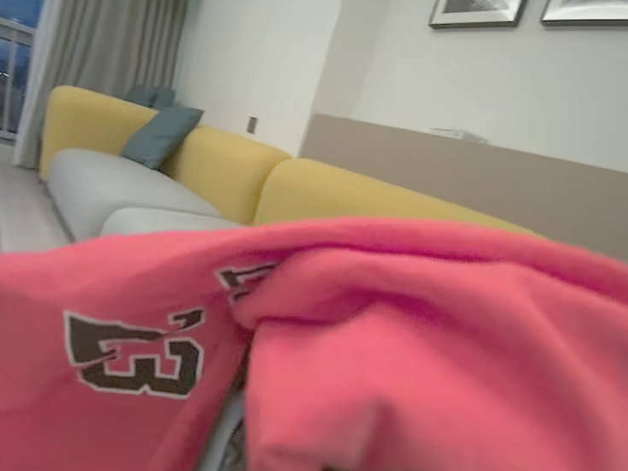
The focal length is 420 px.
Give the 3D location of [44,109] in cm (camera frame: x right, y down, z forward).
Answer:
(-212.9, -99.9, 326.5)

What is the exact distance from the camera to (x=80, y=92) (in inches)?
102.60

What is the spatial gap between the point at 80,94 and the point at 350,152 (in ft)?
5.883

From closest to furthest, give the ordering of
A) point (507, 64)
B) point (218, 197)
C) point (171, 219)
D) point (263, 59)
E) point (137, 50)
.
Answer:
point (171, 219), point (507, 64), point (218, 197), point (263, 59), point (137, 50)

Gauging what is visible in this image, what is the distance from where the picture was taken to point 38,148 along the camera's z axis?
3.324m

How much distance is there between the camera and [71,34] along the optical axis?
3.246m

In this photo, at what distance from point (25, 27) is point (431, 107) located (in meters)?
3.312

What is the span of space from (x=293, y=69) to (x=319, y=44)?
21.9 centimetres

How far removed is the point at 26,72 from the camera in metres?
3.416

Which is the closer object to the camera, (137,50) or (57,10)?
(57,10)

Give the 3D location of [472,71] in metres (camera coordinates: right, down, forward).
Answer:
(0.696, -0.720, 1.962)

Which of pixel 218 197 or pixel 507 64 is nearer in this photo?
pixel 507 64

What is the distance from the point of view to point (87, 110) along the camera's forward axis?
2588 mm

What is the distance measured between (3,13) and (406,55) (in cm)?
317.1

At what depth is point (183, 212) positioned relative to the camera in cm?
167.0

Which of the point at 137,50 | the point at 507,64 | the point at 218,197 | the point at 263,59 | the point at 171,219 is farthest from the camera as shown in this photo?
the point at 137,50

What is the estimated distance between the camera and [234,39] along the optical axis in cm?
311.1

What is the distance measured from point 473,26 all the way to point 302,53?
91.5 centimetres

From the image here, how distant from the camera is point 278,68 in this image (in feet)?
8.660

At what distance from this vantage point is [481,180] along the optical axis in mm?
1468

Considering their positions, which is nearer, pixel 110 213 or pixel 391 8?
pixel 110 213

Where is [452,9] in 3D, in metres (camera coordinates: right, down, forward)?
(0.645, -1.051, 2.077)

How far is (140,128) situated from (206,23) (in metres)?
1.299
